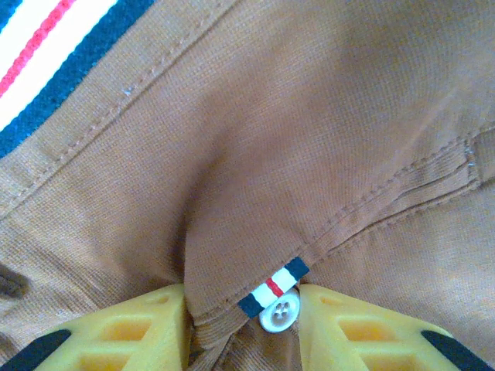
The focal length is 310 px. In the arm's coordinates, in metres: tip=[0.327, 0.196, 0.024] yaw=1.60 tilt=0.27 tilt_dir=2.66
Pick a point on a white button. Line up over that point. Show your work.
White button: pixel (277, 317)
Where the gripper would land: (245, 299)
Gap right in the picture ~ 0.010 m
Gap up in the picture ~ -0.005 m
Picture right, in the arm's axes = (cos(yaw), sin(yaw)) = (cos(1.60), sin(1.60)) = (-0.029, 1.000)
Picture up, in the arm's axes = (-sin(yaw), cos(yaw)) = (-1.000, -0.029)
Move = gap right * picture right + gap up * picture up = 0.010 * (-0.029, 1.000) + (-0.005) * (-1.000, -0.029) = (0.005, 0.010) m
New position = tip + move = (0.327, 0.196) + (0.005, 0.010) = (0.332, 0.206) m
Distance to move = sqrt(0.005**2 + 0.010**2) = 0.011 m
Lined up before the move (within 0.02 m)? 0.011 < 0.02, so yes
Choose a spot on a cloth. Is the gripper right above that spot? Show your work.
Cloth: pixel (244, 137)
Where the gripper would land: (245, 299)
Gap right in the picture ~ 0.000 m
Gap up in the picture ~ 0.049 m
Picture right, in the arm's axes = (cos(yaw), sin(yaw)) = (cos(1.60), sin(1.60)) = (-0.029, 1.000)
Picture up, in the arm's axes = (-sin(yaw), cos(yaw)) = (-1.000, -0.029)
Move = gap right * picture right + gap up * picture up = 0.000 * (-0.029, 1.000) + 0.049 * (-1.000, -0.029) = (-0.049, -0.001) m
New position = tip + move = (0.327, 0.196) + (-0.049, -0.001) = (0.278, 0.195) m
Distance to move = sqrt((-0.049)**2 + (-0.001)**2) = 0.049 m
Lined up (within 0.02 m)? 0.049 >= 0.02, so no
